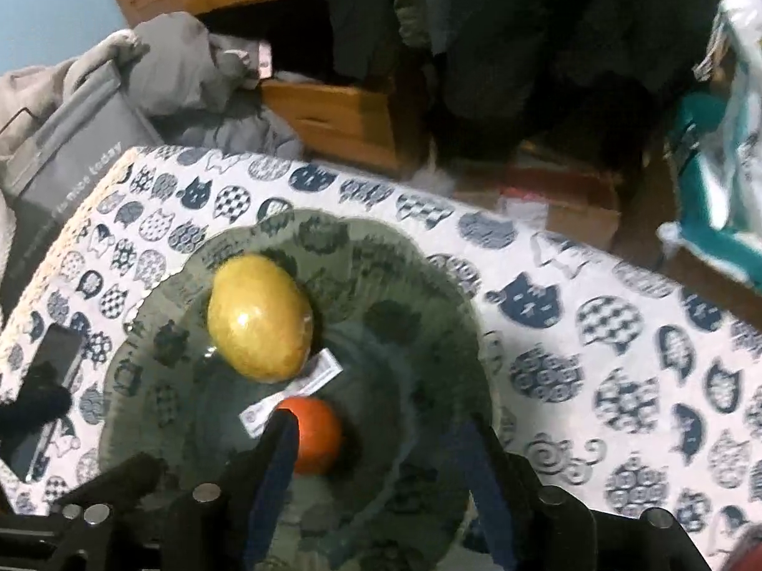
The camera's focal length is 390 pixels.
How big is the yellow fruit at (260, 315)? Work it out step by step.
Physical span ≈ 7.0 cm
Endpoints: (249, 377), (271, 261)
Span in pixels = √((271 - 249)² + (377 - 261)²) = 118 px
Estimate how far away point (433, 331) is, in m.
0.23
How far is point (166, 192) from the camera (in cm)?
33.7
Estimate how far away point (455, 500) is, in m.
0.19
